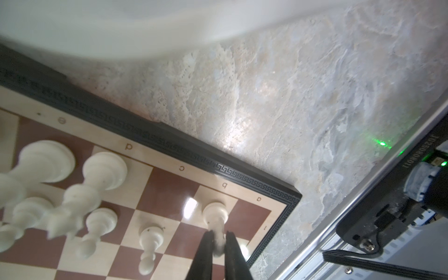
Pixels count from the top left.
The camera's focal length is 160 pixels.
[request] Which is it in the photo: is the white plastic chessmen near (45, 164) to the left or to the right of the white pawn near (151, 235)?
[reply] Left.
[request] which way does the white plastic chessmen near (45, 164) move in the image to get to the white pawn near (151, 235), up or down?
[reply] Down.
